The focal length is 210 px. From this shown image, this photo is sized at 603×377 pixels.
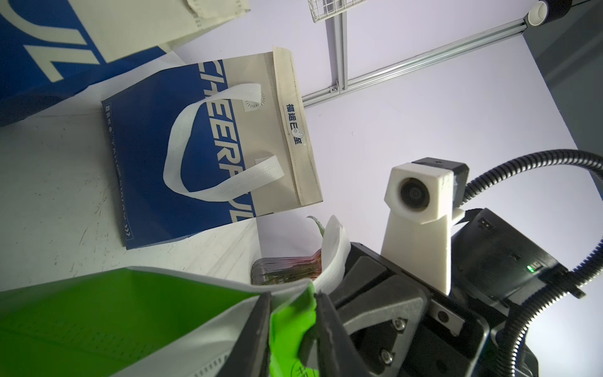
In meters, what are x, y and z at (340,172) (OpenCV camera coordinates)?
(0.156, -0.044, 0.745)

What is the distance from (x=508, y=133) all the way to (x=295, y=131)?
744 mm

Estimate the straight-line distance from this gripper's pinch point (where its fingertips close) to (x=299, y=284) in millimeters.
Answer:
9

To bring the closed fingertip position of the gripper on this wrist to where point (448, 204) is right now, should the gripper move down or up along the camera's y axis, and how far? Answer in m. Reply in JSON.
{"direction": "up", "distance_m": 0.039}

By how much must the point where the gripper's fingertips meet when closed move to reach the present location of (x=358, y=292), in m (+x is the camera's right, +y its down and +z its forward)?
(0.038, 0.012, 0.036)

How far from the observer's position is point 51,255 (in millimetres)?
214

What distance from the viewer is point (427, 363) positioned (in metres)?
0.134

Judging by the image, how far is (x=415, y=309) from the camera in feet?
0.415

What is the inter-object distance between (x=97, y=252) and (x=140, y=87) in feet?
0.645

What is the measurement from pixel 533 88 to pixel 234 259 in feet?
3.235

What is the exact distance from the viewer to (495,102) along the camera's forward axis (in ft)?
2.153

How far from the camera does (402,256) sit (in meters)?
0.162

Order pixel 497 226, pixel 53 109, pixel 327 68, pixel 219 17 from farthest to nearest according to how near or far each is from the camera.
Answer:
pixel 327 68 → pixel 53 109 → pixel 497 226 → pixel 219 17

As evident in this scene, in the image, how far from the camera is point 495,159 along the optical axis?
637 mm

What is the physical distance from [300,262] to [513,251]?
19.01 inches

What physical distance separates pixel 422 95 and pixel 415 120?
0.266ft

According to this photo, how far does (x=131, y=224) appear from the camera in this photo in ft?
0.896

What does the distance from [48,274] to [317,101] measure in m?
0.758

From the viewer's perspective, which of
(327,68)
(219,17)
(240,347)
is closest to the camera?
(240,347)

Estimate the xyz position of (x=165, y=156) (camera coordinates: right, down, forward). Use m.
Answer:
(-0.160, -0.034, 0.259)

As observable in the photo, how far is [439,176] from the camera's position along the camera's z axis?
12.3 cm

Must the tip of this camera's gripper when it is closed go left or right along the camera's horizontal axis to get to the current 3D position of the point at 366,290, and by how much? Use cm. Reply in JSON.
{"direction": "right", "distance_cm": 4.5}

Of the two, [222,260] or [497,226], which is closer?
[497,226]

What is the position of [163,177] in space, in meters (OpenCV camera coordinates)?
(-0.147, -0.009, 0.234)

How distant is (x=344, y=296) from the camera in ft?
0.412

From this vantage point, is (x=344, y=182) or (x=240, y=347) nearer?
(x=240, y=347)

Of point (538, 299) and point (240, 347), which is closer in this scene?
point (240, 347)
